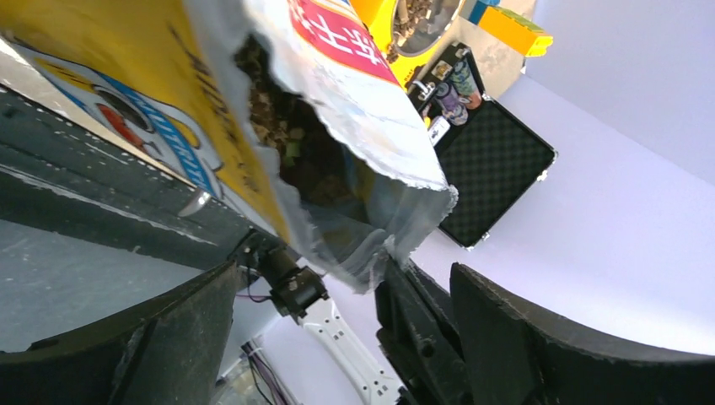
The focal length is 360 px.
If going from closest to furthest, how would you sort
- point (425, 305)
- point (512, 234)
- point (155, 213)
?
point (425, 305)
point (155, 213)
point (512, 234)

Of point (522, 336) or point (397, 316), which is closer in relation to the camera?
point (522, 336)

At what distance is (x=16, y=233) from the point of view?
1.128 ft

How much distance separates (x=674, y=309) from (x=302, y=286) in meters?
0.770

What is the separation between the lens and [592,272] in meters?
0.809

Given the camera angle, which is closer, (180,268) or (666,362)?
(666,362)

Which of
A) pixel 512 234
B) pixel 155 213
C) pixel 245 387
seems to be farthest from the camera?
pixel 245 387

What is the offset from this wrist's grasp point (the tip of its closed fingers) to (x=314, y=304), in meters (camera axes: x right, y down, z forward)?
(-0.074, 0.142, 0.463)

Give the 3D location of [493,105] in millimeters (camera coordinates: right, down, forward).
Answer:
(293, -226, 811)

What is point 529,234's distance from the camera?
0.869 metres

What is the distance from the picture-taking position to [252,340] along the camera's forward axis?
3.047ft

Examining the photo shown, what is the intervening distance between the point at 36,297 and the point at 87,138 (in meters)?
0.213

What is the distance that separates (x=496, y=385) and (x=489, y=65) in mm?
828

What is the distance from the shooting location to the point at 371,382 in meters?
0.545

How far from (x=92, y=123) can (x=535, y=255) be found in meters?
0.860

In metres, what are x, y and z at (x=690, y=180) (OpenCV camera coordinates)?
(0.747, -0.056, 0.816)

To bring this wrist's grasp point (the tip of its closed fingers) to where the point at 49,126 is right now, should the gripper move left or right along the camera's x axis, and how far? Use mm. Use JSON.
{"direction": "left", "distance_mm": 261}

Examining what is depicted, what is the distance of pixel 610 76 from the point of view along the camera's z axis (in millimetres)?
781

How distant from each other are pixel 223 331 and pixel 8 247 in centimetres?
36.6

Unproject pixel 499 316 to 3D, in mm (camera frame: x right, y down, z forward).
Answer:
(36, 29, 95)

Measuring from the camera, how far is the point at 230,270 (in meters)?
0.136

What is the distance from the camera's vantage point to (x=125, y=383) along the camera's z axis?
75 mm

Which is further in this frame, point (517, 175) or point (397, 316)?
point (517, 175)

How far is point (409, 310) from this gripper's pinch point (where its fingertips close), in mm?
88

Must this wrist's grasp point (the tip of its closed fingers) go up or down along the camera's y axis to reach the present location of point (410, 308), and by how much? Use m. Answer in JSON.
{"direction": "down", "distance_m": 0.038}

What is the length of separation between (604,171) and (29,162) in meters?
1.041

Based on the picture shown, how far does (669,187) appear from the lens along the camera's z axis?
2.700ft
